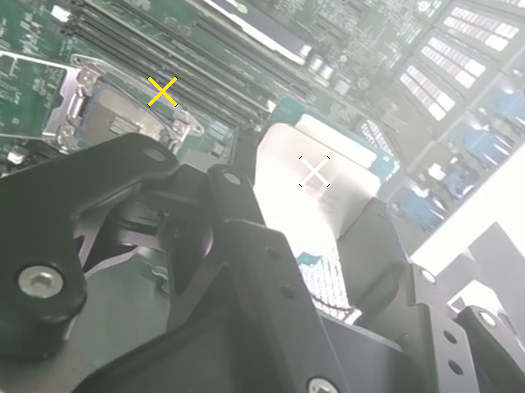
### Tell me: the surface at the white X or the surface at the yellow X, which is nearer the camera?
The surface at the white X.

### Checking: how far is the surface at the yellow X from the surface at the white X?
0.197 meters.

